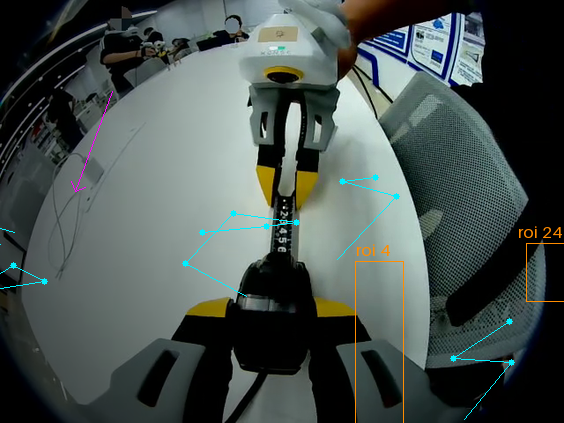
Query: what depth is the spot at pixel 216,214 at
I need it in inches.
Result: around 8.4 inches
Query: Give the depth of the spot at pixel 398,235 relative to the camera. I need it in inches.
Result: around 7.7 inches
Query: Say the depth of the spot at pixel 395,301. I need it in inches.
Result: around 6.2 inches
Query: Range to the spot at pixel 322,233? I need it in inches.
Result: around 7.9 inches
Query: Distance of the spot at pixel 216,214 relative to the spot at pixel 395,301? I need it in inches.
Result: around 9.0 inches
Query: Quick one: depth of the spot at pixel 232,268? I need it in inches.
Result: around 7.1 inches
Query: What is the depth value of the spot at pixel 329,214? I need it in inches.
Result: around 8.3 inches
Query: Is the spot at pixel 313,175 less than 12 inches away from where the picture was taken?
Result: yes
